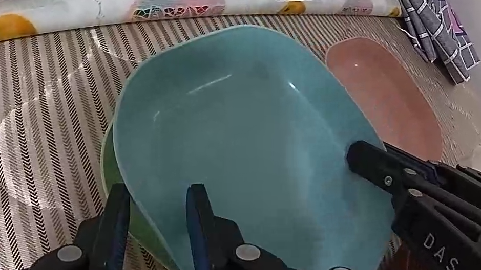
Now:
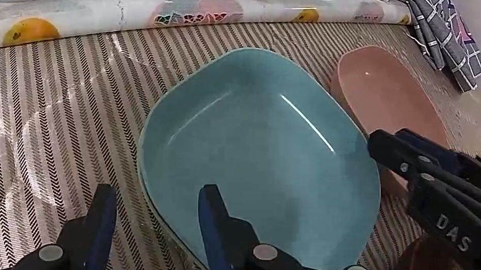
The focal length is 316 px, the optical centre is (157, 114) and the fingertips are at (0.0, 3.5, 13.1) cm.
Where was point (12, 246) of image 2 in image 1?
out of view
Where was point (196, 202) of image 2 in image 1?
[184, 201]
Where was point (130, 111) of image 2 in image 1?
[108, 107]
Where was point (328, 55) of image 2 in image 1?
[315, 47]
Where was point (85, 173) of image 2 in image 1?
[62, 172]
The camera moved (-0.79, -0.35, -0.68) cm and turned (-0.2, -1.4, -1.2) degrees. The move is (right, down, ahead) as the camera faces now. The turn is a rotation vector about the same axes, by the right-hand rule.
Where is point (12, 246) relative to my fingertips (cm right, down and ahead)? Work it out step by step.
Same point in image 1: out of view, so can't triangulate
Depth by eye ≈ 13.9 cm
Right of the camera ≈ -7.4 cm
Down from the camera ≈ 6.8 cm
From the fingertips = (right, down, depth) − fingertips = (-7.4, 6.8, 13.9) − (0.0, 3.5, 13.1) = (-7.4, 3.3, 0.8) cm
If I closed now, would that point be between the fingertips? no
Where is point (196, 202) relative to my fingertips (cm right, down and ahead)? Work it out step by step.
Same point in image 1: (184, 201)
Lens distortion: too large to triangulate
Depth by eye ≈ 16.3 cm
Right of the camera ≈ 2.1 cm
Down from the camera ≈ 4.7 cm
From the fingertips = (right, down, depth) − fingertips = (2.1, 4.7, 16.3) − (0.0, 3.5, 13.1) = (2.1, 1.2, 3.2) cm
If I closed now, would that point be between the fingertips? no
